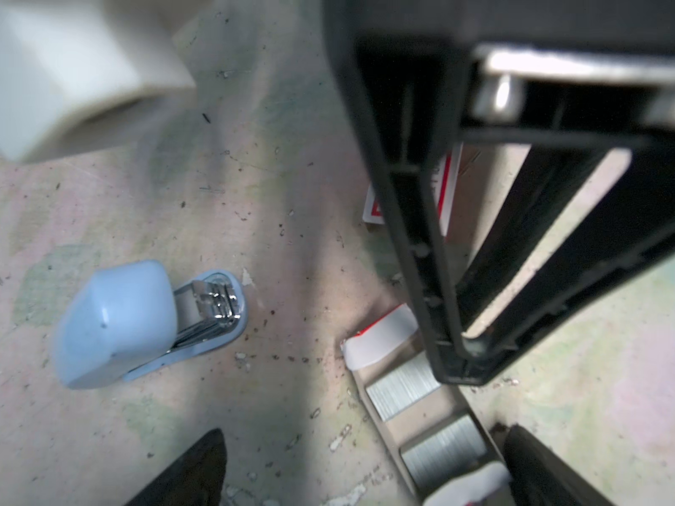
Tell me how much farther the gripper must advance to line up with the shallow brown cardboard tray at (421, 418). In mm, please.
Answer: 7 millimetres
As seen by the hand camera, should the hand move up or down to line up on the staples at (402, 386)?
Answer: Up
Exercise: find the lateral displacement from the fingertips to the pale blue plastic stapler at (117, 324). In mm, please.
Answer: Left by 64 millimetres
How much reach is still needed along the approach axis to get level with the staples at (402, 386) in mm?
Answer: 12 millimetres
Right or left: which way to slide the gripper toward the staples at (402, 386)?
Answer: Right
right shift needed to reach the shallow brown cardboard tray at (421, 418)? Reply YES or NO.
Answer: YES
